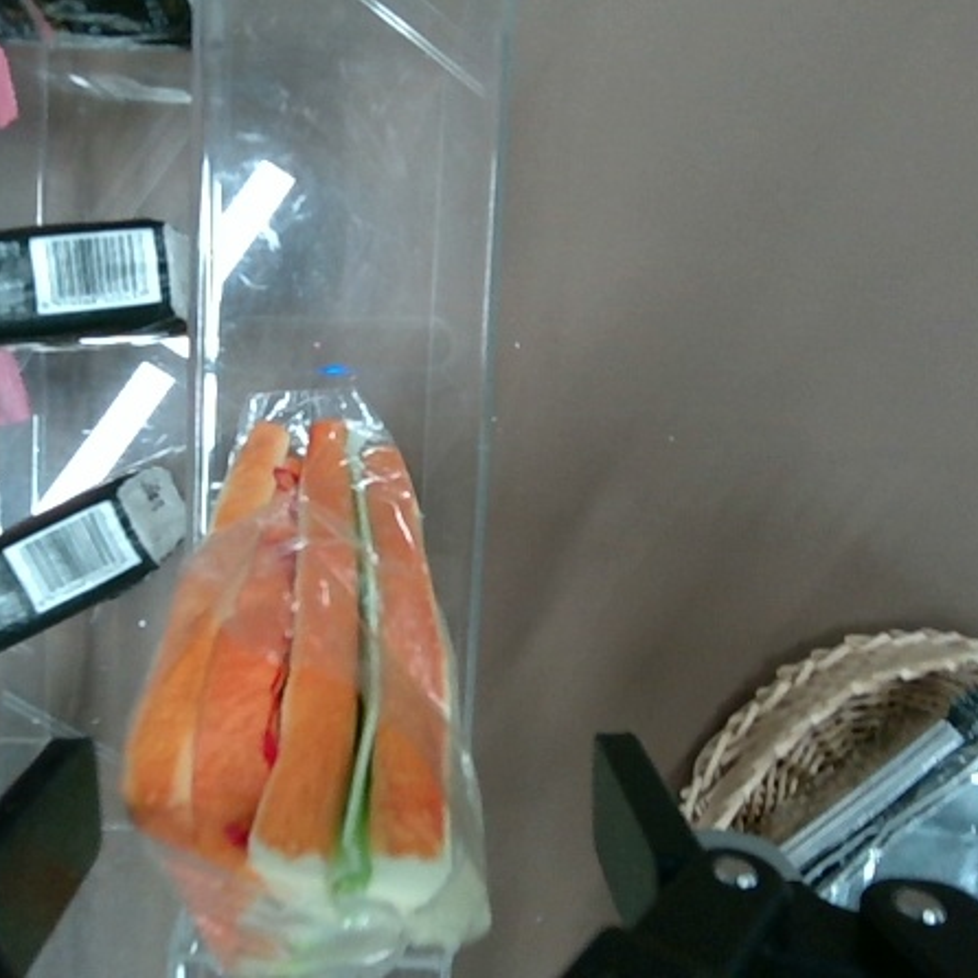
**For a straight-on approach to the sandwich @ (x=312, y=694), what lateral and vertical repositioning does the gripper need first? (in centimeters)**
0.6 centimetres left, 1.5 centimetres up

